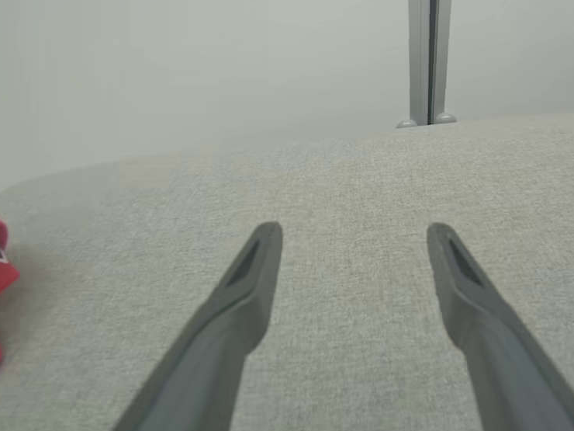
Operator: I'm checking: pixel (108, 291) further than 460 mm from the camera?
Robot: nope
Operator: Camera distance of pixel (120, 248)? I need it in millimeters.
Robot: About 280 mm from the camera.
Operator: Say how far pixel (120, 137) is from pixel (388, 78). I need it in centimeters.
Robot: I get 50 cm.
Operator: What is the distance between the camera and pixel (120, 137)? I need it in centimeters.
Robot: It's roughly 76 cm from the lens.
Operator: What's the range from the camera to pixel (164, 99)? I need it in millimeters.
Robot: It's about 691 mm away.
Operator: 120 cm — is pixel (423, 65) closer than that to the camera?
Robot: yep
